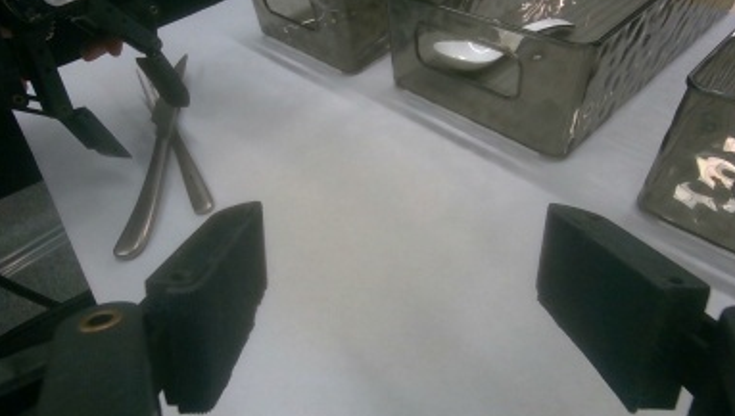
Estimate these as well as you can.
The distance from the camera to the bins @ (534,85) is 23.2 cm.
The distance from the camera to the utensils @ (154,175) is 29.6 cm.
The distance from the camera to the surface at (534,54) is 22.0 cm.
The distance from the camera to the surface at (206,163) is 30.3 cm.
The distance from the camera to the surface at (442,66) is 28.6 cm.
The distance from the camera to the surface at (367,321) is 20.3 cm.
